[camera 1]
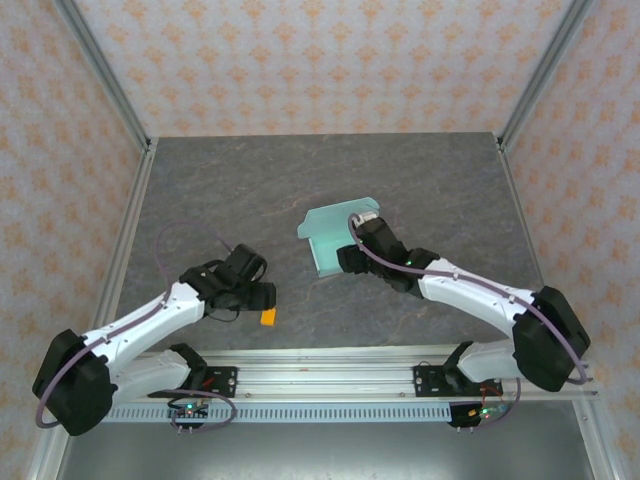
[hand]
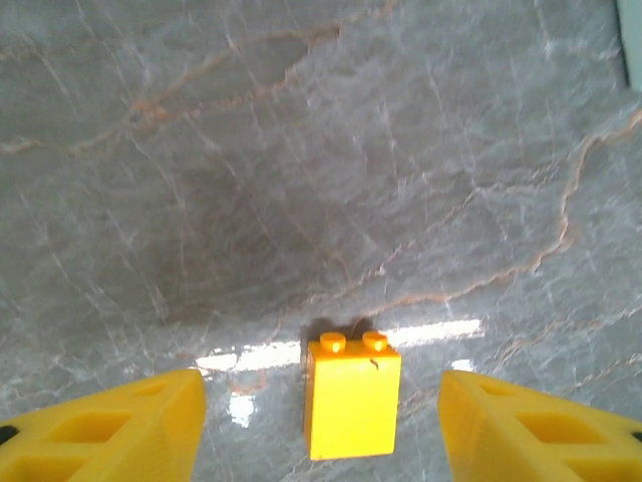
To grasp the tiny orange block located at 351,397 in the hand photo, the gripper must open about 33 mm.
